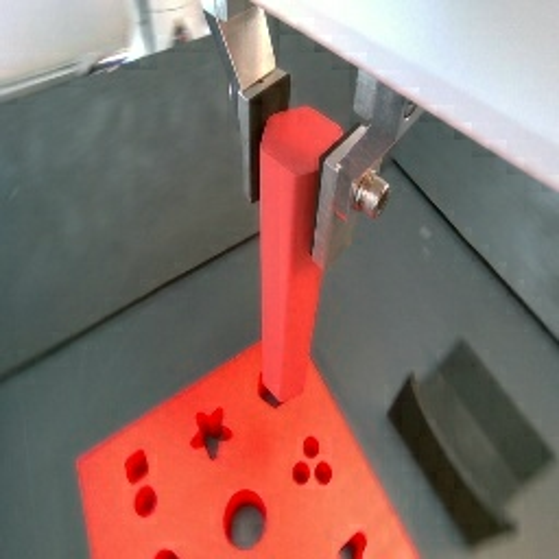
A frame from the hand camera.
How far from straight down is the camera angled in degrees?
37 deg.

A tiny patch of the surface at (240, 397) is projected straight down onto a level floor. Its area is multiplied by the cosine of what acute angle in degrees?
2 deg.

